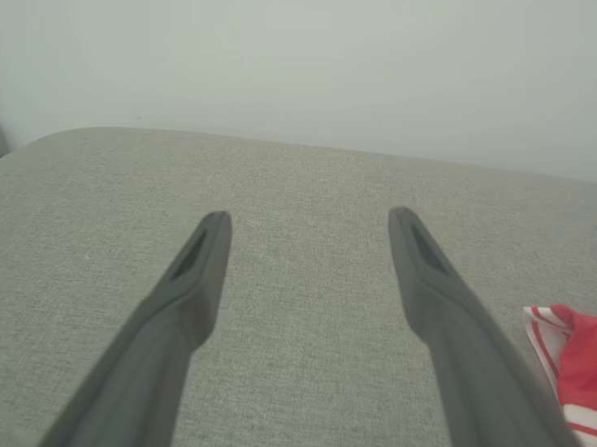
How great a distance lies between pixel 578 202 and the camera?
0.412 m

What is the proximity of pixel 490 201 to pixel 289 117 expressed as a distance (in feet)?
1.269

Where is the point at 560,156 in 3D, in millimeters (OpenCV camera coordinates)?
(451, -116, 646)

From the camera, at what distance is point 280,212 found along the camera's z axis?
36.2 cm

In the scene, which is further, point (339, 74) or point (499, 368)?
point (339, 74)

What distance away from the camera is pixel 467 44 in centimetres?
57.0

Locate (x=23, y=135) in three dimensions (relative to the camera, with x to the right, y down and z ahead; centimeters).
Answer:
(-53.4, -17.4, 79.7)

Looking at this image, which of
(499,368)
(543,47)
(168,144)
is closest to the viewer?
(499,368)

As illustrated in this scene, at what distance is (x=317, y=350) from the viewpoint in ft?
0.817

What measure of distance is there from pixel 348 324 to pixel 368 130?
0.472m

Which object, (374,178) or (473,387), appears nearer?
(473,387)

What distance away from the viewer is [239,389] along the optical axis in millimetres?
229

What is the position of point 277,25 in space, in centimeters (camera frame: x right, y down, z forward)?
(-3.3, -30.7, 59.7)

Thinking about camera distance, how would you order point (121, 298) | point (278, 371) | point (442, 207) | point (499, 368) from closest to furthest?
point (499, 368) → point (278, 371) → point (121, 298) → point (442, 207)

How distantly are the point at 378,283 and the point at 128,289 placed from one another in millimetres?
173

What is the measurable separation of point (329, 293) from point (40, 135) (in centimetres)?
75.7

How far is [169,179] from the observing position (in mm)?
403

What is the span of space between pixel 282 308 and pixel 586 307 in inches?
8.78

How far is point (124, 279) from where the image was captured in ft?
0.951

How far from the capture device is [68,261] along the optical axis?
0.303 metres

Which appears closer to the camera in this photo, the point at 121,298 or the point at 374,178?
the point at 121,298

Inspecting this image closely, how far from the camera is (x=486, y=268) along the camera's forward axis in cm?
31.1

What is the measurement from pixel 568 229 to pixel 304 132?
0.442m
